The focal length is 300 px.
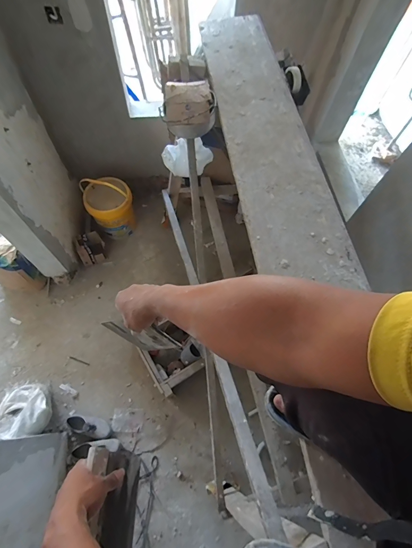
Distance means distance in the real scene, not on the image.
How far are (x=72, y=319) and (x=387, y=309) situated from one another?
218.9cm

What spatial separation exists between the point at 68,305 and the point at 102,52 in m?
1.569

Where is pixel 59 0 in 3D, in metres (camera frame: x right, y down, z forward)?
(-0.671, -1.251, 1.349)

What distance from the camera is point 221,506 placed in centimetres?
121.5

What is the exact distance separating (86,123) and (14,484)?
1951mm

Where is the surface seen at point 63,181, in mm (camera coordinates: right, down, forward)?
(-985, -642, 2046)

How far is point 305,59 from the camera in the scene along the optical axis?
1.665 m

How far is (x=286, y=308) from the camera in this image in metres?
0.237

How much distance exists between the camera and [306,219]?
84.0 cm

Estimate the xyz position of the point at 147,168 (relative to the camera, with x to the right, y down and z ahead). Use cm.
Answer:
(-45.0, -82.0, 228.5)

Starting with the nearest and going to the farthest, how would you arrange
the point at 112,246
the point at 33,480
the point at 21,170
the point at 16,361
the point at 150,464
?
the point at 33,480, the point at 21,170, the point at 150,464, the point at 16,361, the point at 112,246

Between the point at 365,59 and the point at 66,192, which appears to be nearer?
the point at 365,59

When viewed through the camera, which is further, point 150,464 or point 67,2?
point 150,464

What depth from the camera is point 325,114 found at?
172.7 cm

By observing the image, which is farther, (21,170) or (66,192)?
(66,192)

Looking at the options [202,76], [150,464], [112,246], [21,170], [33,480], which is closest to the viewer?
[202,76]

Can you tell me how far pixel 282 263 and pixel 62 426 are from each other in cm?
169.8

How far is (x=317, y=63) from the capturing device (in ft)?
5.488

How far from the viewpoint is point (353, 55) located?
146.9 centimetres

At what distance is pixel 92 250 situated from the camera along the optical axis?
6.960ft

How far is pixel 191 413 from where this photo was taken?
185.5 cm

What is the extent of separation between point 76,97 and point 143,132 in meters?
0.442

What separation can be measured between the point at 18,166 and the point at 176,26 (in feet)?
4.428
